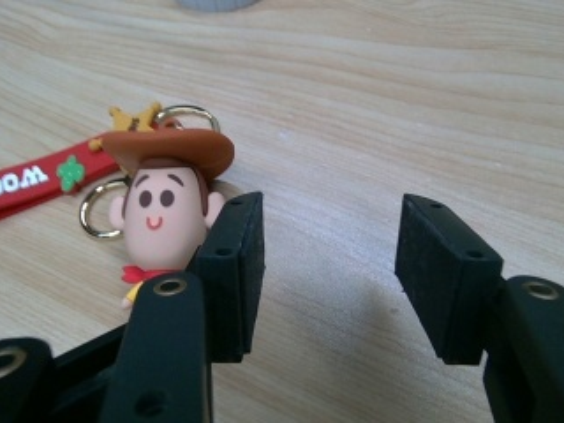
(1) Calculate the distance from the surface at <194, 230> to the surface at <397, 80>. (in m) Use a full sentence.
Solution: The surface at <194, 230> and the surface at <397, 80> sit about 0.115 metres from each other.
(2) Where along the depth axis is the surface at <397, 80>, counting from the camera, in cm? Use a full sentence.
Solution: The z-distance from the camera to the surface at <397, 80> is 16.5 centimetres.
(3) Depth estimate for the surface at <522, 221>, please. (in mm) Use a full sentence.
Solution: From the viewpoint of this photo, the surface at <522, 221> is 129 millimetres away.
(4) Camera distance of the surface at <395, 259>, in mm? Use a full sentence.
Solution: Along the camera's viewing axis, the surface at <395, 259> is 117 millimetres out.
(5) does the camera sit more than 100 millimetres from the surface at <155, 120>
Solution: Yep.
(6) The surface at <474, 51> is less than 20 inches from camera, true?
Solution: Yep.
